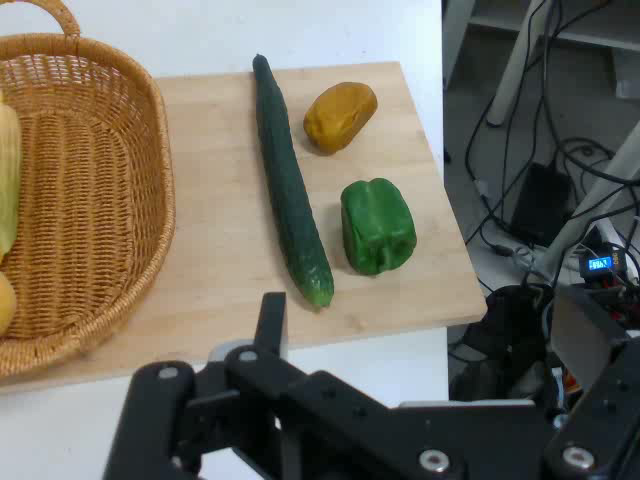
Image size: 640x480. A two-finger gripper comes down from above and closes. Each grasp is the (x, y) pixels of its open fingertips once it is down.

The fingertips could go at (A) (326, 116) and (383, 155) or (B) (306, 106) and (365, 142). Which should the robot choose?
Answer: B

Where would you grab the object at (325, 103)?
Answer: [[309, 102], [369, 140]]

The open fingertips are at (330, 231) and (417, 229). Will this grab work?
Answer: Yes

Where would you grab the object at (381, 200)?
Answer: [[329, 228], [416, 225]]

